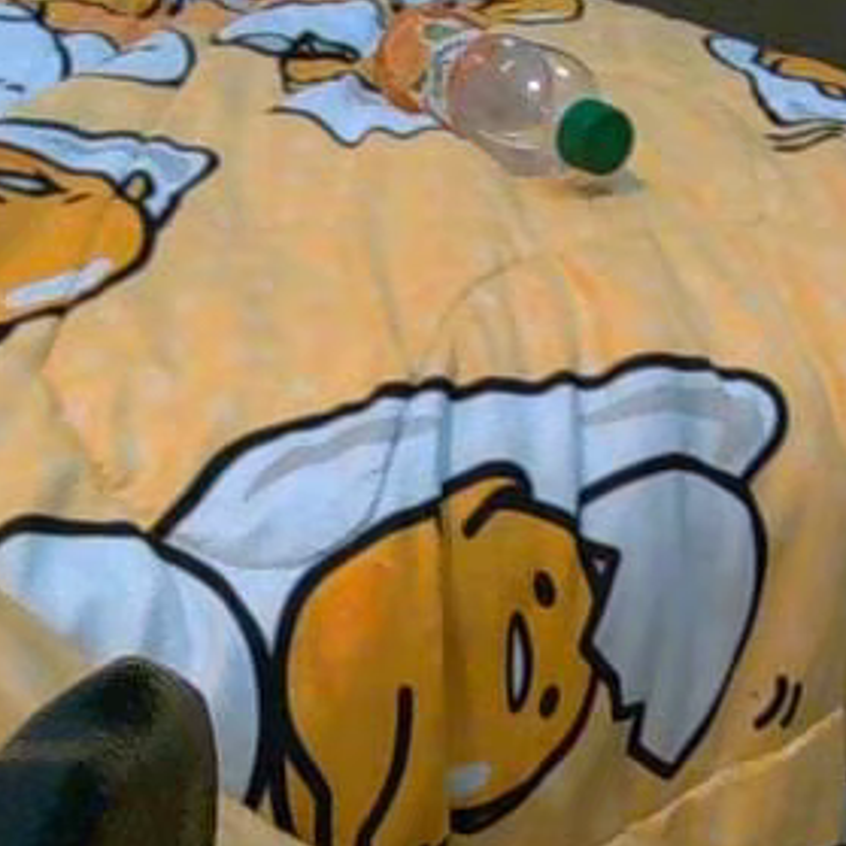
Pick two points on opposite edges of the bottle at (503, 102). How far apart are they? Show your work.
True size ≈ 5.1 cm
Edges: (483, 143), (533, 43)
Size in pixels = sqrt((533 - 483)^2 + (143 - 43)^2) = 112 px
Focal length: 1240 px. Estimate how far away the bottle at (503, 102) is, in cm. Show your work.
Distance from the camera = focal length * true size / size in pixels = 1240 * 5.1 / 112 = 56.5 cm
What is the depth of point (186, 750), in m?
0.10
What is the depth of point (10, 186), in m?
0.48
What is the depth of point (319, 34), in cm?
70.4
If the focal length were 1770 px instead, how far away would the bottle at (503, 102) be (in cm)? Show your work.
Distance from the camera = focal length * true size / size in pixels = 1770 * 5.1 / 112 = 80.6 cm
